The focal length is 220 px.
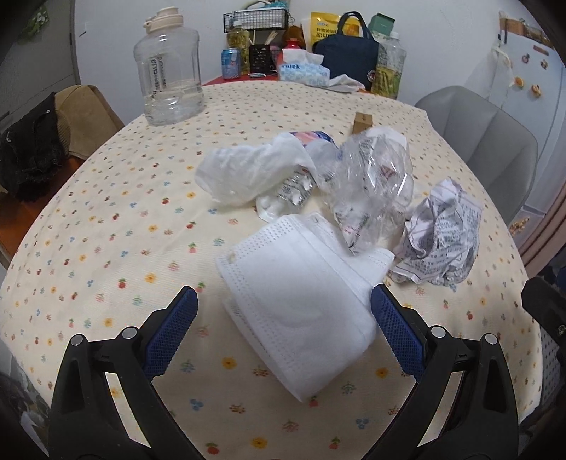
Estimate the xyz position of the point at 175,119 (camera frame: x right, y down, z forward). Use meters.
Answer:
(-0.187, -0.188, 0.315)

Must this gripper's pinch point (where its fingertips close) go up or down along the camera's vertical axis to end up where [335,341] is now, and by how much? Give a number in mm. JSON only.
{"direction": "down", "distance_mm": 22}

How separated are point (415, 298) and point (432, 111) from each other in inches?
27.68

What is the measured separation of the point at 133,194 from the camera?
0.623 ft

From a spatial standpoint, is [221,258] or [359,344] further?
[221,258]

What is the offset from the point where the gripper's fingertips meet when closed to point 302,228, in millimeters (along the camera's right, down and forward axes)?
(13, -33, 9)

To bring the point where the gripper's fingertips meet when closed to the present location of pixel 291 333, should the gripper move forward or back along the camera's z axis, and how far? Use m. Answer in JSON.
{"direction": "back", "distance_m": 0.032}

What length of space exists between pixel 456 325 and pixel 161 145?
15.22 inches

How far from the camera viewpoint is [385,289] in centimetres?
10.0

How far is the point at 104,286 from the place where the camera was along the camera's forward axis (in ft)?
0.393

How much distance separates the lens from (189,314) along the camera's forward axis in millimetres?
99

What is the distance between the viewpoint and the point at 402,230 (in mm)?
169

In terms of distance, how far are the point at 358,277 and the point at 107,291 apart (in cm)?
17.5

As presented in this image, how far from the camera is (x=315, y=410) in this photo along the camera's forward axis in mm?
83

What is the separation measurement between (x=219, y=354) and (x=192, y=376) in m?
0.022

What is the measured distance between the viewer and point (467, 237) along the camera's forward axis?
10.5 cm

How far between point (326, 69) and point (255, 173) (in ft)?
1.774

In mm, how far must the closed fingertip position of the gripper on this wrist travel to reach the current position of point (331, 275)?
31

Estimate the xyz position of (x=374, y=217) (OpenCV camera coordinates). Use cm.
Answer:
(5.5, -0.6, 12.2)

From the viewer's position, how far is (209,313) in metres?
0.119

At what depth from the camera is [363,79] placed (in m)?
0.552

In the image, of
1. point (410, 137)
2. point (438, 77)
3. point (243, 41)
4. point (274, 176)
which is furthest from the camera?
point (438, 77)

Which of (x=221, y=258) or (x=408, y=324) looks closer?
(x=408, y=324)

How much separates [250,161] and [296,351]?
11.4cm

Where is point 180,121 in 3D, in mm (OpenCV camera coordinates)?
(-181, -185, 321)

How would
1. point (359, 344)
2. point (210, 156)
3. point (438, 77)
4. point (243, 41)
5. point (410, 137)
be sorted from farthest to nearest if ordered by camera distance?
1. point (438, 77)
2. point (243, 41)
3. point (410, 137)
4. point (210, 156)
5. point (359, 344)

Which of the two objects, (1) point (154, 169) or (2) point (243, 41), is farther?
(2) point (243, 41)
